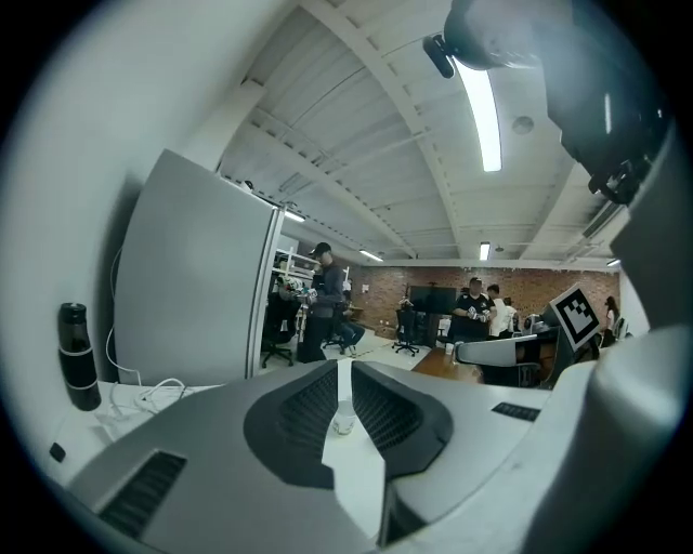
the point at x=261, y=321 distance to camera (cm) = 65
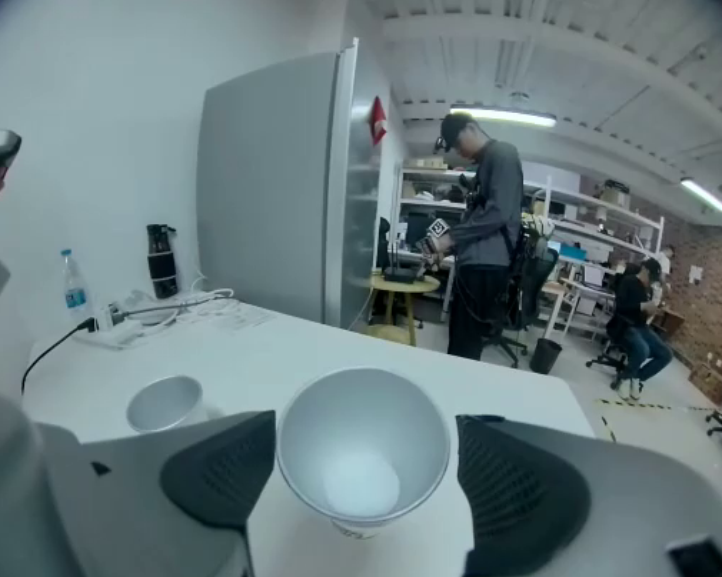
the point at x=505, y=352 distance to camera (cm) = 185
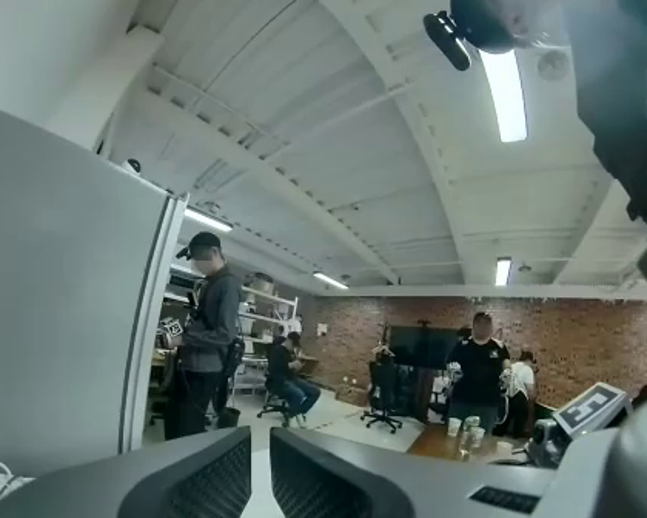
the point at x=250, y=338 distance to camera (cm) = 360
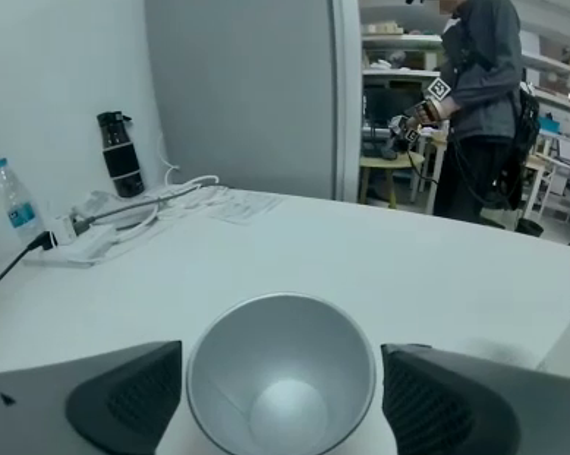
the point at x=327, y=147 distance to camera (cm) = 49
